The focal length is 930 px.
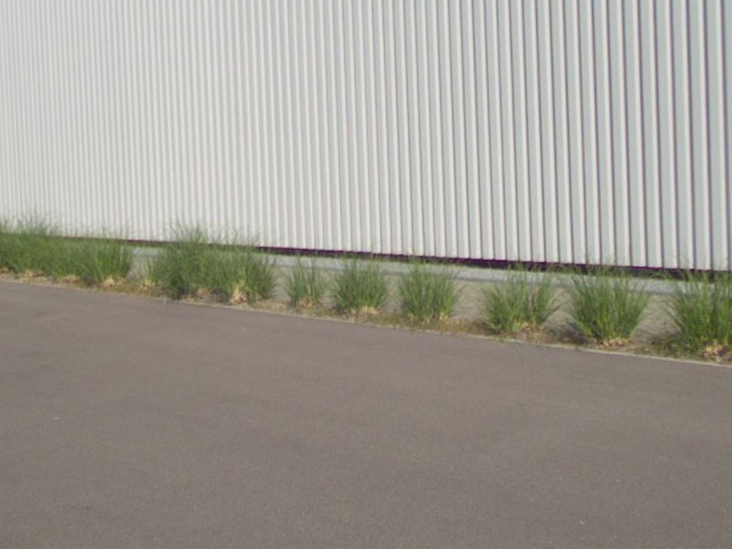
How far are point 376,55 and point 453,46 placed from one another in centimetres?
104

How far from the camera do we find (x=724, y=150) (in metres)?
8.29

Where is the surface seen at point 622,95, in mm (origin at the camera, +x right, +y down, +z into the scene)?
(2399, -1635, 8772)

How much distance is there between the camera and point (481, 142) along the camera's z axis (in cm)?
980

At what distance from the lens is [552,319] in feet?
22.9

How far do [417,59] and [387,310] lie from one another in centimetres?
340

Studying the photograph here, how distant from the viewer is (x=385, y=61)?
10433mm

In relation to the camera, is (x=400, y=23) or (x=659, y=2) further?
(x=400, y=23)

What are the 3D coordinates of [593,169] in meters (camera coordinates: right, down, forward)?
(2.18, -1.00, 9.06)

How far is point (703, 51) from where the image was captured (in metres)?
8.29

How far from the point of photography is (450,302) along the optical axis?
7.47m

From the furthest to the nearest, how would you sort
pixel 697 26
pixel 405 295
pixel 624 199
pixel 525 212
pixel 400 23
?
pixel 400 23
pixel 525 212
pixel 624 199
pixel 697 26
pixel 405 295

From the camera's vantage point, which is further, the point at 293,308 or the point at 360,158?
the point at 360,158

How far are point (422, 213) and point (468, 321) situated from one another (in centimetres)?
275

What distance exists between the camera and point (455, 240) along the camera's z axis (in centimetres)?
1017

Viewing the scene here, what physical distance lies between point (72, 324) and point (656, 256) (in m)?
5.41

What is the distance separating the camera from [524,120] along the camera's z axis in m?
9.46

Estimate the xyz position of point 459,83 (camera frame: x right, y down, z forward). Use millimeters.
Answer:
(995, -1989, 9863)

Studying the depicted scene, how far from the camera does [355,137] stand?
1084 cm

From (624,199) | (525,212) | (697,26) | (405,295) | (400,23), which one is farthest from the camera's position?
(400,23)

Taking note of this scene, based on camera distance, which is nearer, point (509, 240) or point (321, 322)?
point (321, 322)

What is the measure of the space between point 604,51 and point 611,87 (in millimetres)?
335

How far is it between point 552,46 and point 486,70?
0.79 meters
